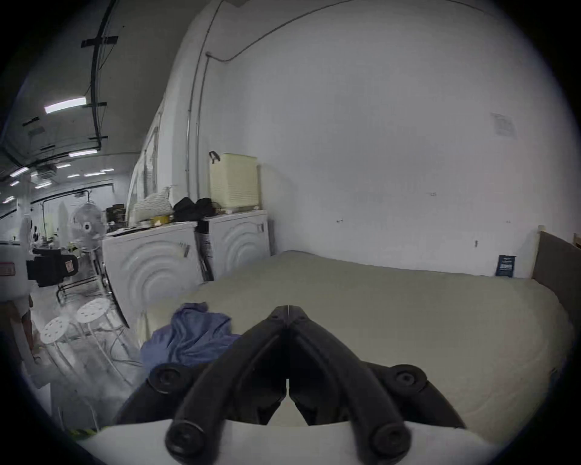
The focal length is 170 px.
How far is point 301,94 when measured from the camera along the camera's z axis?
114.1 centimetres

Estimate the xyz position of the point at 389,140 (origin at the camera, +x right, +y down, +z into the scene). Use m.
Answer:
(0.630, -0.590, 0.877)

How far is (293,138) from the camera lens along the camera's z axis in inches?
50.52

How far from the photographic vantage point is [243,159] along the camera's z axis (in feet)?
4.417

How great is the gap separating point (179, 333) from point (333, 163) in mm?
1287

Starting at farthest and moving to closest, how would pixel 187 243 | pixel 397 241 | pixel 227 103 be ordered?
1. pixel 227 103
2. pixel 397 241
3. pixel 187 243

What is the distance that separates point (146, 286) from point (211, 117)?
1976 mm

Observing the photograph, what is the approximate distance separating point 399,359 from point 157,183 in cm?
294.8

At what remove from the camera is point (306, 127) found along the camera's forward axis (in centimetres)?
119.3

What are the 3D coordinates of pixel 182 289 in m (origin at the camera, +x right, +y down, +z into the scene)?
(-0.632, 0.332, 0.846)

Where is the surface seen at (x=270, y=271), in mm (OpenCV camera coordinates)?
(-122, 231, 1020)

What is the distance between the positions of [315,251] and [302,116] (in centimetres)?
111.0

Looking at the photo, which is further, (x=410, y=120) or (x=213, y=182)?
(x=213, y=182)

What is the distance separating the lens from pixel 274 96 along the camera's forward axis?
1.292 meters

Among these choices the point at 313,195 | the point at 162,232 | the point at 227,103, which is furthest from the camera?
the point at 227,103

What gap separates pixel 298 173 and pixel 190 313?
119.2 cm

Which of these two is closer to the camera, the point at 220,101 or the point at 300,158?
the point at 300,158

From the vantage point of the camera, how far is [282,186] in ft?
4.727

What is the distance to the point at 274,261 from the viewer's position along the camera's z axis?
118.6 centimetres

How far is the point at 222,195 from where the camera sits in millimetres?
1273

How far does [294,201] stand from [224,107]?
167.2 cm

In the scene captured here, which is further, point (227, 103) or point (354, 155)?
point (227, 103)

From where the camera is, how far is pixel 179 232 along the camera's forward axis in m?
0.839
